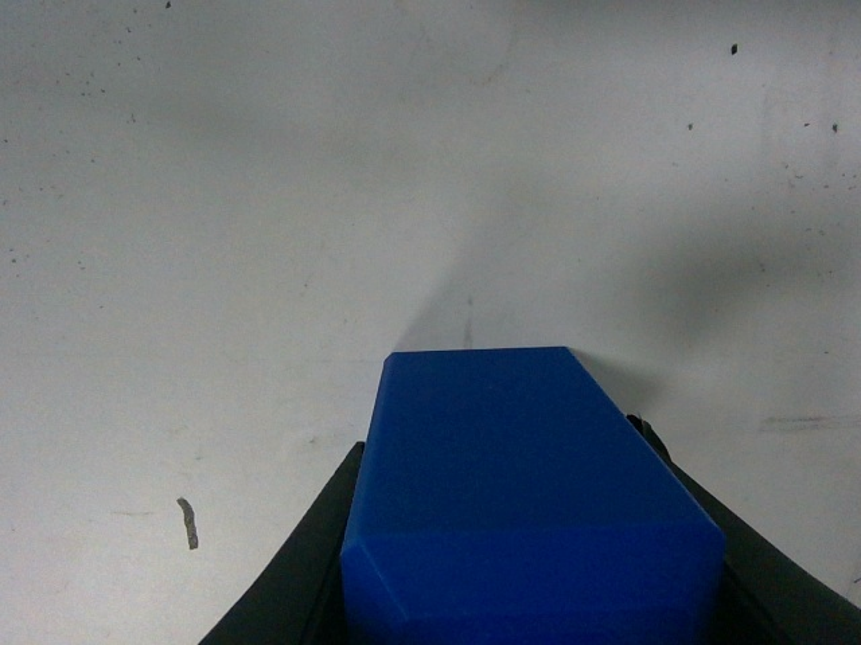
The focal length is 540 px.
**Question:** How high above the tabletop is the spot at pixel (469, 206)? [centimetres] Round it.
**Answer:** 0 centimetres

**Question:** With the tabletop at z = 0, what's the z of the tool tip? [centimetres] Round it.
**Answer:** 3 centimetres

